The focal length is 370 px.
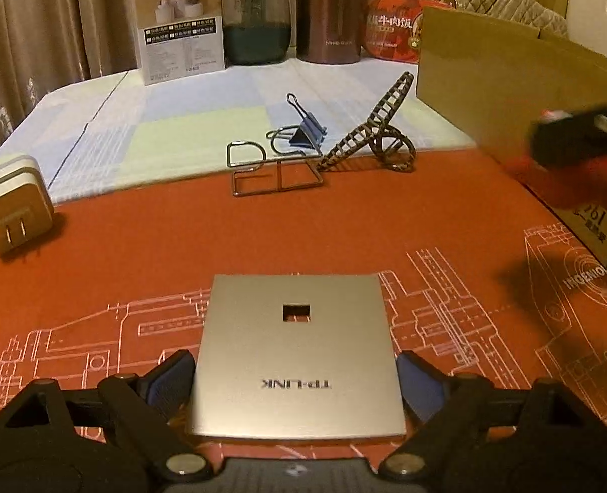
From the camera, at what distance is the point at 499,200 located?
26.9cm

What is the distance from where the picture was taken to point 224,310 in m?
0.16

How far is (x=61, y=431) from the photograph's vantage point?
5.8cm

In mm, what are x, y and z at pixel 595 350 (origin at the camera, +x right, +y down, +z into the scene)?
(166, 56, 158)

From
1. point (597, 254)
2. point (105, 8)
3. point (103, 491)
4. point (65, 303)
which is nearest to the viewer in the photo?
point (103, 491)

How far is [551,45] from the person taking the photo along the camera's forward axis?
0.21 m

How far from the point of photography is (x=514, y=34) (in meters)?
0.24

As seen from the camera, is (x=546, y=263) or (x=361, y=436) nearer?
(x=361, y=436)

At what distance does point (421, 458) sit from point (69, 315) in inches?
7.61

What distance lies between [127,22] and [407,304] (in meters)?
1.44

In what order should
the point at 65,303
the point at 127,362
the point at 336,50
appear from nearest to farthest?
the point at 127,362, the point at 65,303, the point at 336,50

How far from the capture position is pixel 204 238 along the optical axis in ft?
0.75

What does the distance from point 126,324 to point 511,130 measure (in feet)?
1.09

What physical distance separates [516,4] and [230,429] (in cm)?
94.3

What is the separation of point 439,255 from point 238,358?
0.14m

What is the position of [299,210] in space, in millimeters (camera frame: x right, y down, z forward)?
(-3, -24, 252)

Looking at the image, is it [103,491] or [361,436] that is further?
[361,436]

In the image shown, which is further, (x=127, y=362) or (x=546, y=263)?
(x=546, y=263)

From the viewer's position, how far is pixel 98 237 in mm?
231

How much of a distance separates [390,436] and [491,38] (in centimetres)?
33.3

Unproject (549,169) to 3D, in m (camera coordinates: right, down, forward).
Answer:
(0.098, -0.032, 0.123)

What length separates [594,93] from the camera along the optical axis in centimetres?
18.3

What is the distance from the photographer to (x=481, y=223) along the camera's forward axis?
0.801 feet
